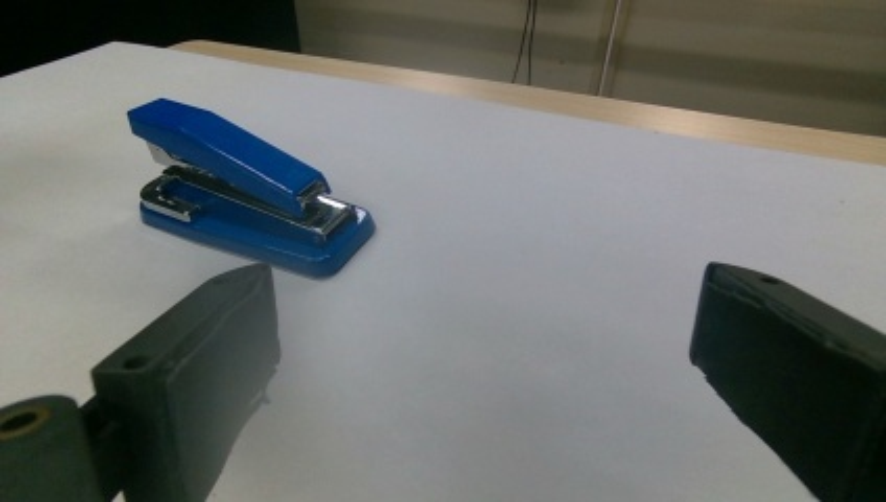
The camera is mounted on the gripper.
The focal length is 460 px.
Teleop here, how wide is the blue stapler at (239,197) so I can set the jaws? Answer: 5.7 cm
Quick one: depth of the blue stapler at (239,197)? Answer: 23.2 cm
